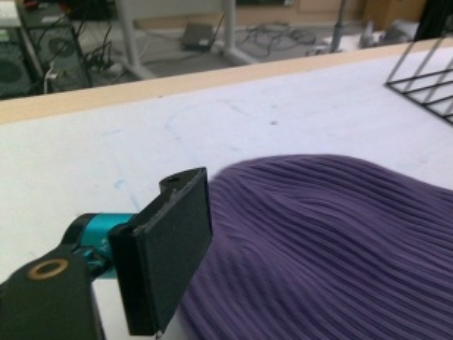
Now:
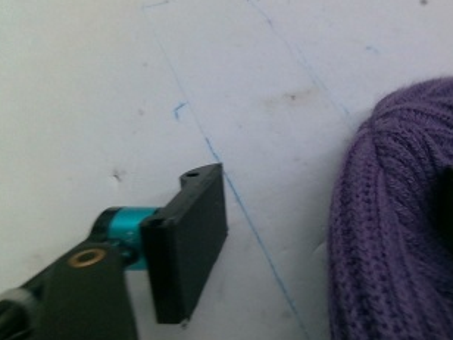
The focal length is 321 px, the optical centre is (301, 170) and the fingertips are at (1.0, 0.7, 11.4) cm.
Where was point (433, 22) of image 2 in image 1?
[276, 134]
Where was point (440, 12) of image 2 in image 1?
[282, 128]
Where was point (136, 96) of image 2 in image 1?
[94, 178]
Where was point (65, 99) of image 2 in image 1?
[52, 181]
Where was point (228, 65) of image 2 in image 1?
[150, 161]
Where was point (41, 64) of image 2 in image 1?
[39, 164]
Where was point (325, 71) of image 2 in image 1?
[205, 161]
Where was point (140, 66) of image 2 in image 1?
[99, 164]
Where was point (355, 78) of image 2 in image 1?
[222, 164]
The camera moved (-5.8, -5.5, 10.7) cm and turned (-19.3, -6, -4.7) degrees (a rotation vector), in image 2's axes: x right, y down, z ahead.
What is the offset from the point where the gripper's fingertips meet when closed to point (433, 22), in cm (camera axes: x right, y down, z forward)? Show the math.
Match in image 1: (276, 134)
Lens distortion: small
Without the rotation = (276, 134) rotated by (19.3, 6, 4.7) degrees = (317, 15)
Shift in x = 317 − 433 = -116 px
Pixels from centre = 317 − 301 = 16 px
Depth = (focal length × move right − pixels from centre × move ahead) ÷ shift = (321 × (-5.8) − 16 × 10.7) ÷ (-116) = (-1861.8 − 171.2) ÷ (-116) = -2033 ÷ (-116) = 17.5 cm
Right of the camera = (x − centre x) × depth ÷ focal length = (433 − 301) × 17.5 ÷ 321 = 7.2 cm
Down from the camera = (y − centre y) × depth ÷ focal length = (22 − 170) × 17.5 ÷ 321 = -8.1 cm
Offset = (right, down, depth) − fingertips = (7.2, -8.1, 17.5) − (1.0, 0.7, 11.4) = (6.2, -8.8, 6.1) cm
Between the fingers? no
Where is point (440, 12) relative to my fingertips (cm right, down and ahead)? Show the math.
Match in image 1: (282, 128)
Lens distortion: small
Without the rotation = (282, 128) rotated by (19.3, 6, 4.7) degrees = (324, 8)
Shift in x = 324 − 440 = -116 px
Pixels from centre = 324 − 301 = 23 px
Depth = (focal length × move right − pixels from centre × move ahead) ÷ shift = (321 × (-5.8) − 23 × 10.7) ÷ (-116) = (-1861.8 − 246.1) ÷ (-116) = -2107.9 ÷ (-116) = 18.2 cm
Right of the camera ≈ 8.0 cm
Down from the camera ≈ -9.1 cm
Offset = (right, down, depth) − fingertips = (8.0, -9.1, 18.2) − (1.0, 0.7, 11.4) = (7.0, -9.8, 6.8) cm
Between the fingers? no
